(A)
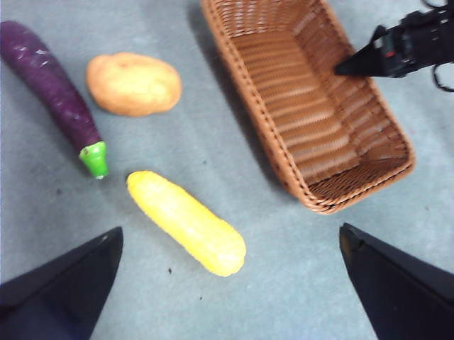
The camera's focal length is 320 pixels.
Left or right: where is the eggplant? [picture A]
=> left
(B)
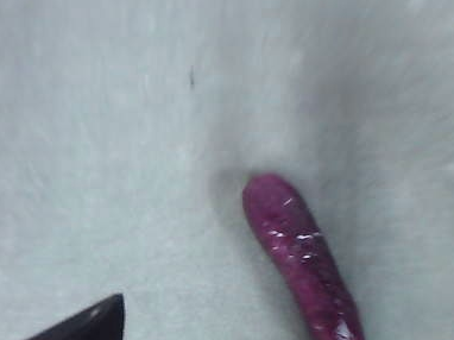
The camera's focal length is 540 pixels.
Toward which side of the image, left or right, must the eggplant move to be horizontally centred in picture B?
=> left
